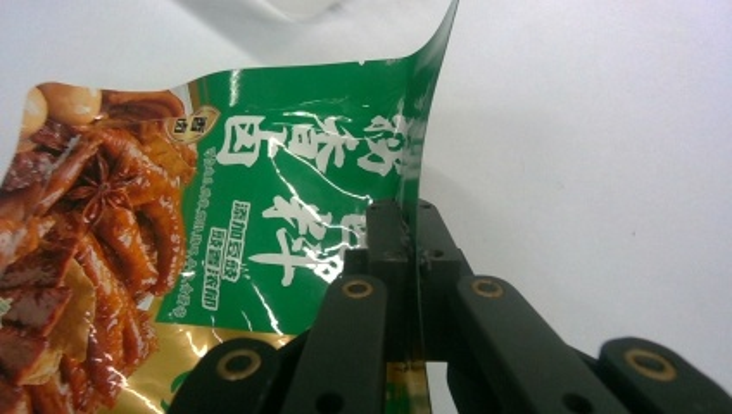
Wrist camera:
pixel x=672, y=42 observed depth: 20.3 centimetres
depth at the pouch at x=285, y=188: 14.8 centimetres
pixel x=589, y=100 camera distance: 18.6 centimetres
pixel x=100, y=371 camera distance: 12.1 centimetres
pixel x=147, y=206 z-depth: 14.4 centimetres
